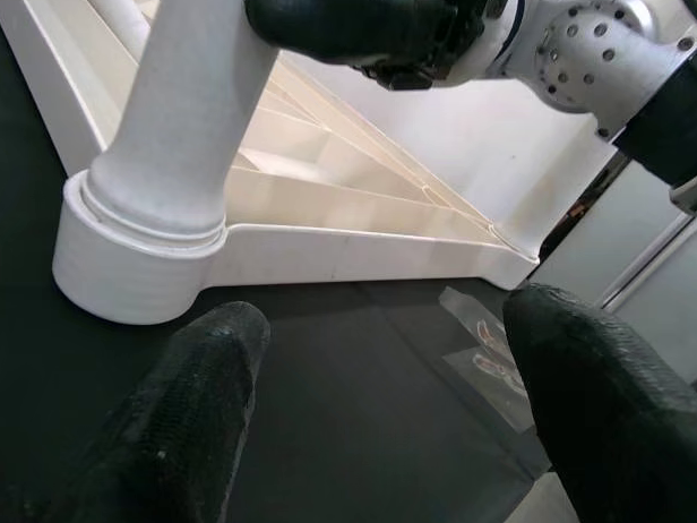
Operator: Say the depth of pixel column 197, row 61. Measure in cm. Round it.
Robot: Looks like 16 centimetres.
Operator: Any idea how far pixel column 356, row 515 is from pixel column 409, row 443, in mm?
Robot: It's about 67 millimetres.
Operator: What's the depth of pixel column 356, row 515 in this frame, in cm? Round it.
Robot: 20 centimetres, roughly.
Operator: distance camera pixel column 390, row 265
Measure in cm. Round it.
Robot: Roughly 37 centimetres.
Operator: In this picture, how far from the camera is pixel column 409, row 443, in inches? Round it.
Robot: The camera is 10 inches from pixel column 409, row 443.
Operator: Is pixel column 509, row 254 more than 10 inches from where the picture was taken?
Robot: yes
